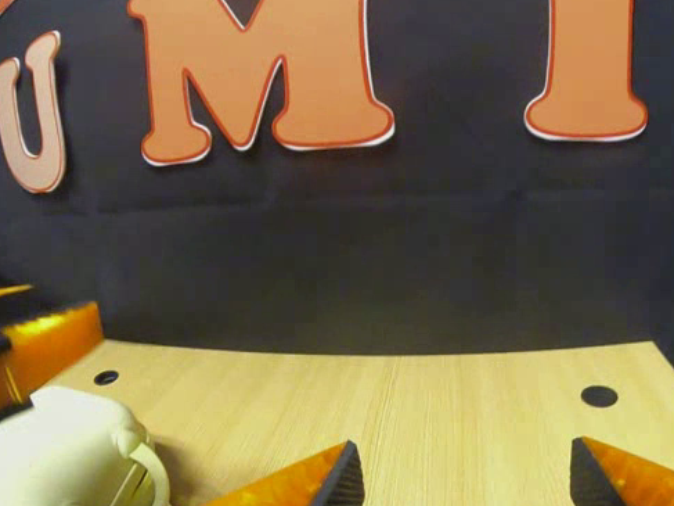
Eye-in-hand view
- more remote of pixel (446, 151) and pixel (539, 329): Pixel (539, 329)
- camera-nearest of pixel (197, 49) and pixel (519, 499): Pixel (519, 499)
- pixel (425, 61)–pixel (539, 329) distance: 446 mm
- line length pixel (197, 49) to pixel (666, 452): 788 mm
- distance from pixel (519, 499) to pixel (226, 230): 525 mm
